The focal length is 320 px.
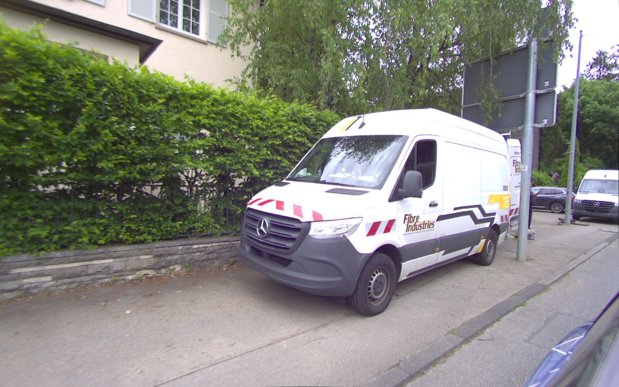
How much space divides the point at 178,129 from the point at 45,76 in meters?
1.43

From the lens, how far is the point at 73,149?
141 inches

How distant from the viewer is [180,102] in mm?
4437

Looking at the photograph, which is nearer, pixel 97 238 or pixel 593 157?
pixel 97 238

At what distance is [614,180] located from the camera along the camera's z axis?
1636 cm

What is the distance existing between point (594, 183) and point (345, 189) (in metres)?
19.9

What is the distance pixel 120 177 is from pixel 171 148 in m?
0.74

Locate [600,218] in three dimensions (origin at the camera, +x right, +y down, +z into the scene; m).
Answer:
(14.98, 1.42, 16.24)

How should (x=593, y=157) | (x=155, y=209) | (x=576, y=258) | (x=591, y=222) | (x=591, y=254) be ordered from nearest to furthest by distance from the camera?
1. (x=155, y=209)
2. (x=576, y=258)
3. (x=591, y=254)
4. (x=591, y=222)
5. (x=593, y=157)

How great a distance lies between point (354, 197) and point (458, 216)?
91.1 inches

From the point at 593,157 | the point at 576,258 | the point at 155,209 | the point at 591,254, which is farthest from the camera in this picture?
the point at 593,157

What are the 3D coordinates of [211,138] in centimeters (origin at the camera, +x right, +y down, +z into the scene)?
(-137, -72, 465)

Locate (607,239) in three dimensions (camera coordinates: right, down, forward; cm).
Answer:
(922, 146, 977)

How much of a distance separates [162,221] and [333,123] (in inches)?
126

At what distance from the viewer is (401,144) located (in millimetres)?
3830

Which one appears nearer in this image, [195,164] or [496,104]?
[195,164]

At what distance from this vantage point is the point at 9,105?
133 inches

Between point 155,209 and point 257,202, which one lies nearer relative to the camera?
point 257,202

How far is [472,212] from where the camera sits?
205 inches

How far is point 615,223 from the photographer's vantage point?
1431cm

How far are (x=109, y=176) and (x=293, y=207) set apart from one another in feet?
7.46

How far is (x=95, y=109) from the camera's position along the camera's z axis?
367 centimetres

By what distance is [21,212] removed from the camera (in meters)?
3.65
